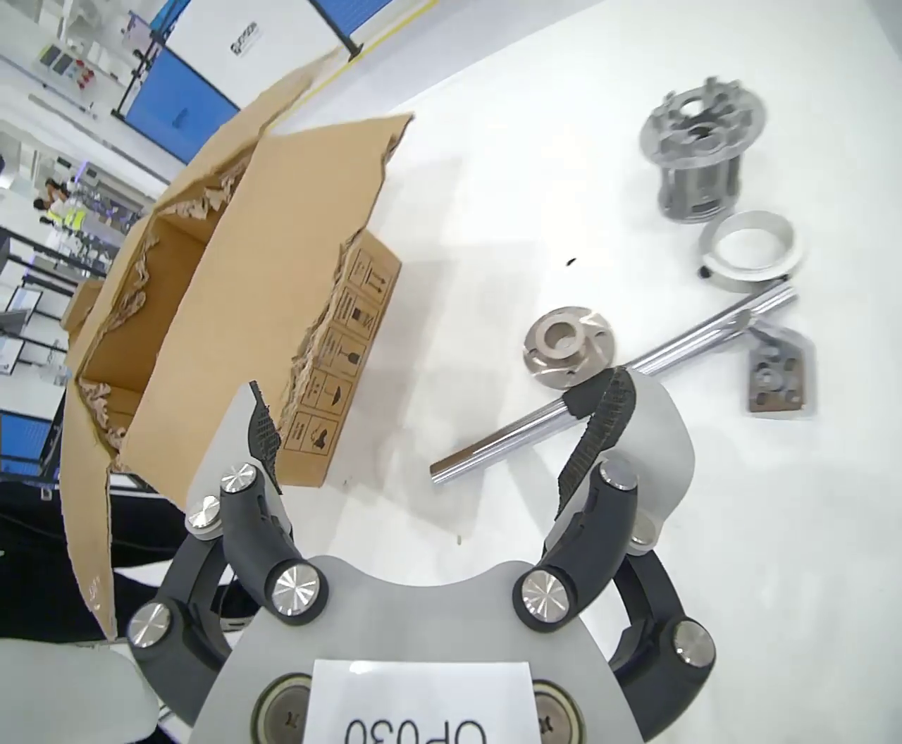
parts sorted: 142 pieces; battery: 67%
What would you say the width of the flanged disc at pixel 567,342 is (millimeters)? 58 mm.
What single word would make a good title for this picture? Robotics
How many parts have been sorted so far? So far, 142 pieces have been sorted.
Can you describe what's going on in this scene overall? A two-fingered gripper hangs over a white surface holding several metal parts, including a long shiny rod, a ring and a cage-like piece. An open cardboard box sits to the left. Behind it is a busy workspace with blue and white panels and people in the distance.
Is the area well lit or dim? The area is brightly lit, and the white surface looks very pale.
